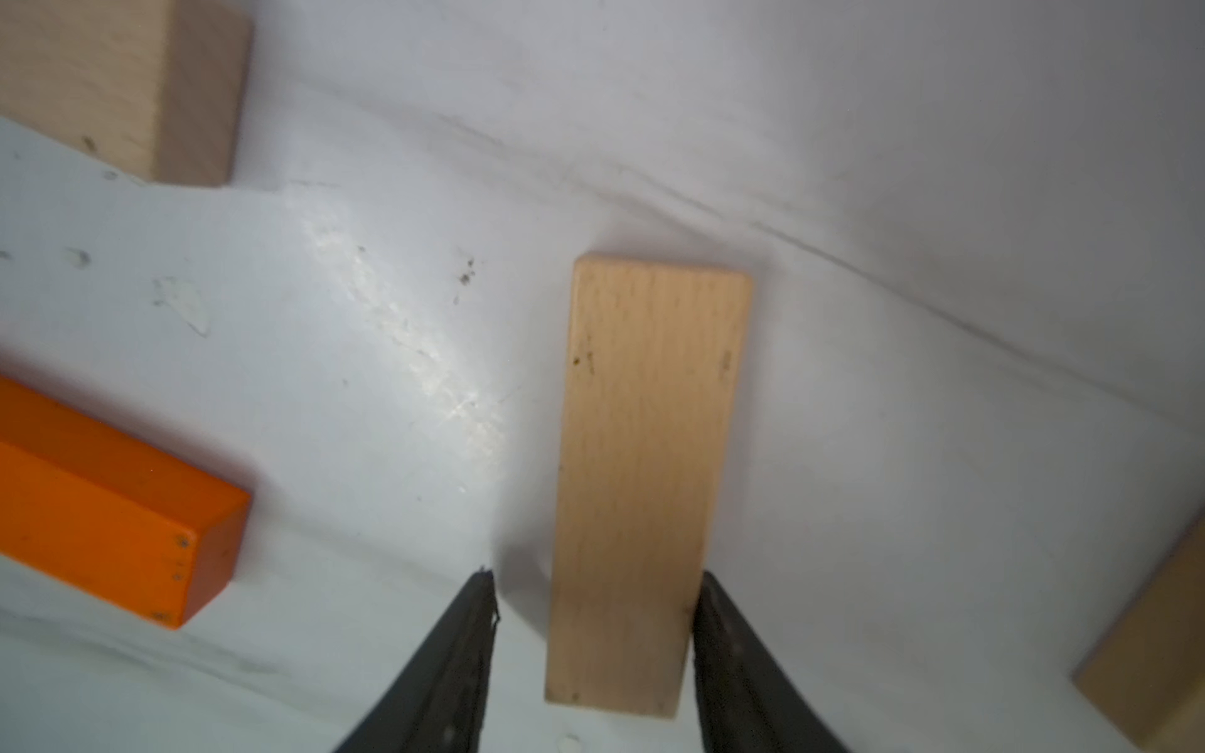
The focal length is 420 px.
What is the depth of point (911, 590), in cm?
9.5
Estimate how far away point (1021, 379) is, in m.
0.082
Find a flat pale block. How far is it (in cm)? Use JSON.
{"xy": [644, 456], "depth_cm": 7.5}
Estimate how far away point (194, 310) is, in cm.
8.8
